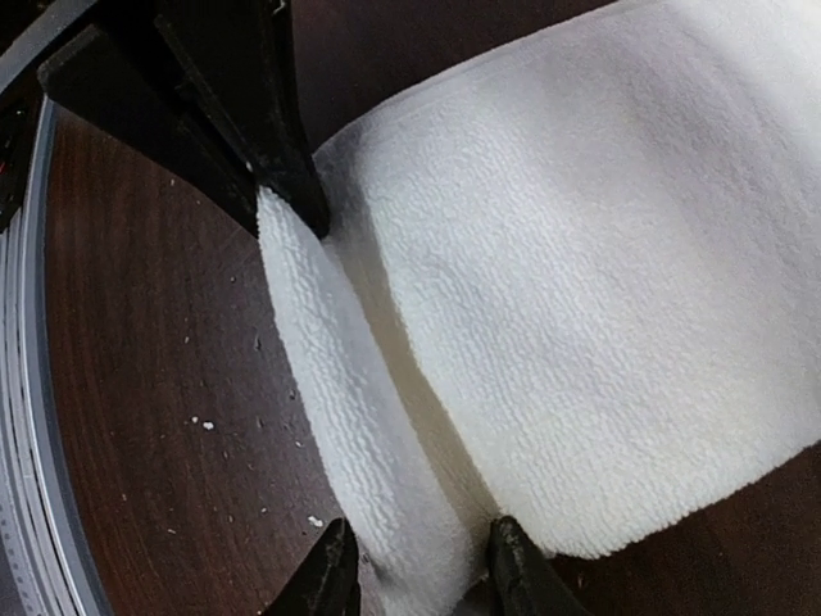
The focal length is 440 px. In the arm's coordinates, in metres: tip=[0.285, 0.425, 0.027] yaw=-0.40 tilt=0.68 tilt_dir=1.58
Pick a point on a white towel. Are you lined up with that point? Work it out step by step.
White towel: at (552, 321)
Spot straight below the gripper: (423, 538)
Error right in the picture ≈ 0.031 m
Error up in the picture ≈ 0.050 m
Picture right, in the arm's axes = (cos(yaw), sin(yaw)) = (cos(-0.40), sin(-0.40)) = (0.921, -0.389)
Picture up, in the arm's axes = (-sin(yaw), cos(yaw)) = (0.389, 0.921)
Move = error right × picture right + error up × picture up = 0.031 × (0.921, -0.389) + 0.050 × (0.389, 0.921) = (0.048, 0.034) m
Target = tip + move = (0.285, 0.425) + (0.048, 0.034) = (0.333, 0.459) m
Length of the move = √(0.048² + 0.034²) = 0.059 m
Lined up (within 0.02 m)? 0.059 ≥ 0.02, so no
